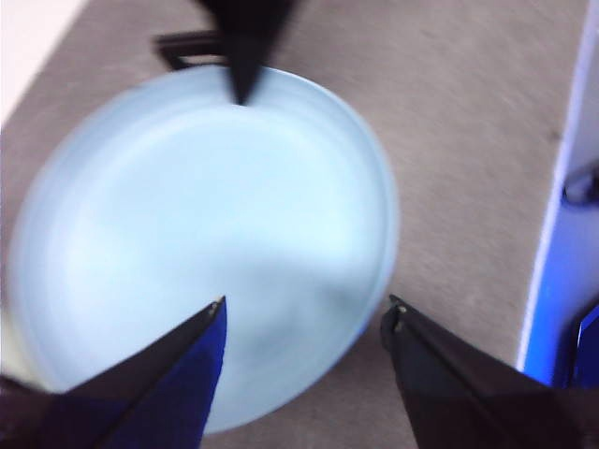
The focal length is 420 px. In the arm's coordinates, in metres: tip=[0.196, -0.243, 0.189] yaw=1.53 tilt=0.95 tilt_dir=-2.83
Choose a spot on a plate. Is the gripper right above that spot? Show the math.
Plate: at (207, 235)
Going straight down, the gripper lands at: (429, 387)
Error right in the picture ≈ -0.089 m
Error up in the picture ≈ 0.073 m
Picture right, in the arm's axes = (cos(yaw), sin(yaw)) = (cos(1.53), sin(1.53)) = (0.041, 0.999)
Picture up, in the arm's axes = (-sin(yaw), cos(yaw)) = (-0.999, 0.041)
Move = error right · picture right + error up · picture up = -0.089 · (0.041, 0.999) + 0.073 · (-0.999, 0.041) = (-0.077, -0.086) m
Goal = tip + move = (0.196, -0.243) + (-0.077, -0.086) = (0.119, -0.329) m
Distance to move = √((-0.077)² + (-0.086)²) = 0.115 m
Lined up (within 0.02 m)? 0.115 ≥ 0.02, so no
